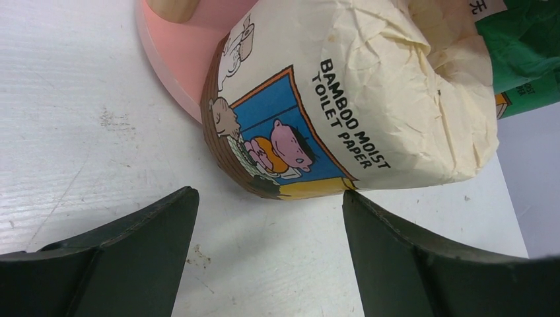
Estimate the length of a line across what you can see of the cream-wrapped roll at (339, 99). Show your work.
True size ~ 13.9 cm
Endpoints: (203, 99), (494, 99)
Apparent size = 494 - 203 = 291 px
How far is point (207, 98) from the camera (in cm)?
15.3
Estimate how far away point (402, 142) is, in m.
0.091
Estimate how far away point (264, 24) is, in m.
0.110
